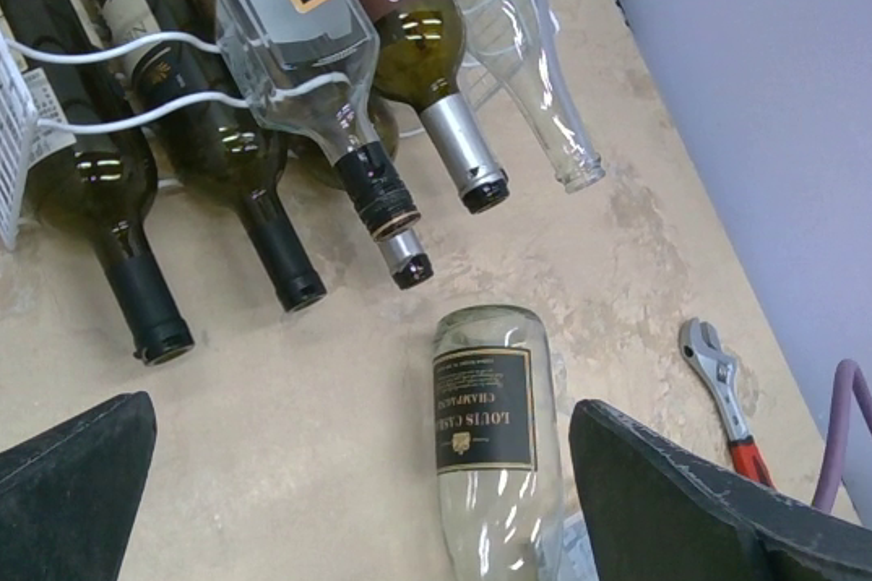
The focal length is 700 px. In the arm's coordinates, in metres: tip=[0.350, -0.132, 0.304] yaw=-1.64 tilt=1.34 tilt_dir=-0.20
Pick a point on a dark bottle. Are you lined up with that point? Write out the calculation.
Dark bottle: pixel (91, 176)
Spot straight below the gripper: (116, 548)
Gap right in the picture ≈ -0.056 m
Gap up in the picture ≈ 0.176 m
Picture right, in the arm's axes = (cos(yaw), sin(yaw)) = (cos(-1.64), sin(-1.64)) = (-0.069, -0.998)
Picture up, in the arm's axes = (-sin(yaw), cos(yaw)) = (0.998, -0.069)
Move = gap right × picture right + gap up × picture up = -0.056 × (-0.069, -0.998) + 0.176 × (0.998, -0.069) = (0.180, 0.044) m
New position = tip + move = (0.350, -0.132) + (0.180, 0.044) = (0.530, -0.088) m
Distance to move = √(0.180² + 0.044²) = 0.185 m
Lined up (within 0.02 m)? 0.185 ≥ 0.02, so no
